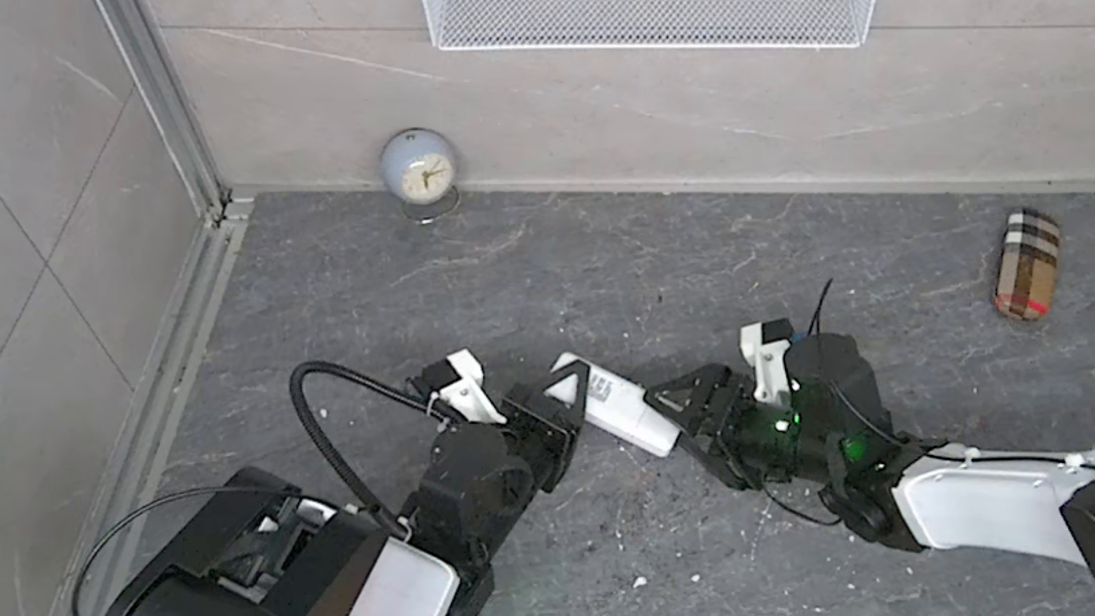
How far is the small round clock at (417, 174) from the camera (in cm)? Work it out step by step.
Endpoints: (417, 124), (417, 223)
Physical size ≈ 12.2 cm
Size in the image = 223 - 124 = 99 px
Focal length ≈ 980 px
Depth = focal length * physical size / size in the image = 980 * 12.2 / 99 = 120.8 cm
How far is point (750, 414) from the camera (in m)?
0.83
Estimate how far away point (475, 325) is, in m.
1.09
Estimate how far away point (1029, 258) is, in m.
1.12
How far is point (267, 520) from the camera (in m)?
0.56
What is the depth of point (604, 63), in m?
1.13
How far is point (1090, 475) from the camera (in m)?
0.55
